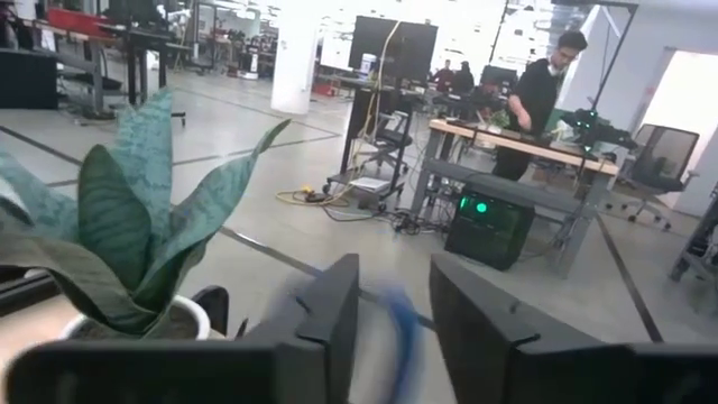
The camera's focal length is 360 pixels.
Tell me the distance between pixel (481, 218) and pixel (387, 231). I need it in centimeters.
about 71 cm
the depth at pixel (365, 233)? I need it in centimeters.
about 274 cm
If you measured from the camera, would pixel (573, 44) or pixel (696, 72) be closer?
pixel (573, 44)
